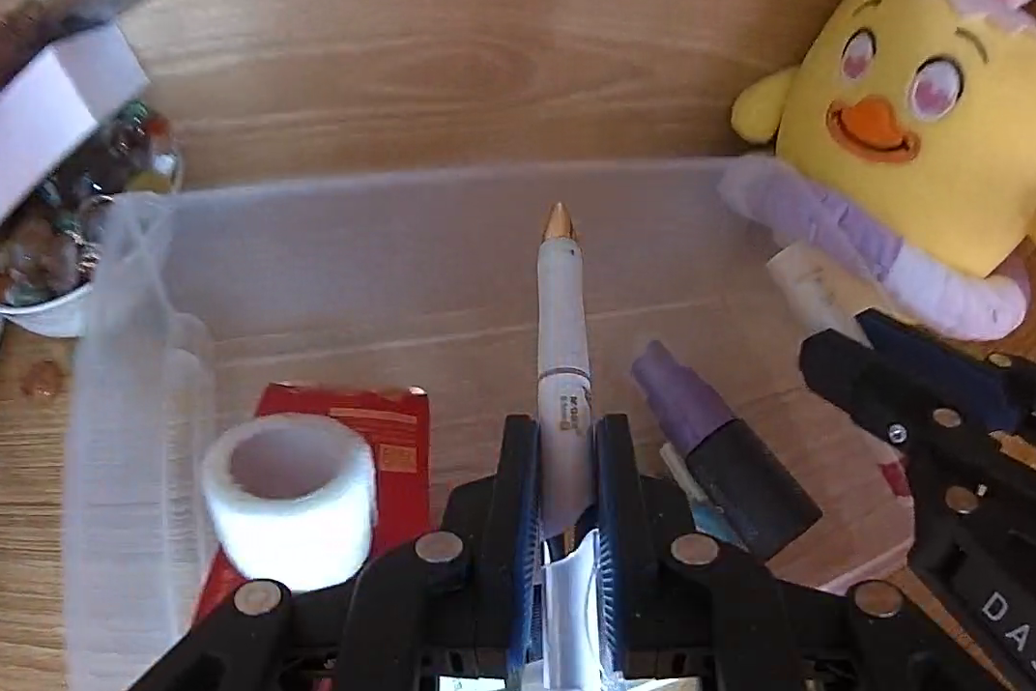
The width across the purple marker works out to 0.023 metres.
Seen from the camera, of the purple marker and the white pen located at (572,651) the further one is the purple marker.
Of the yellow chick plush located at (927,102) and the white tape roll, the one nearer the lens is the white tape roll.
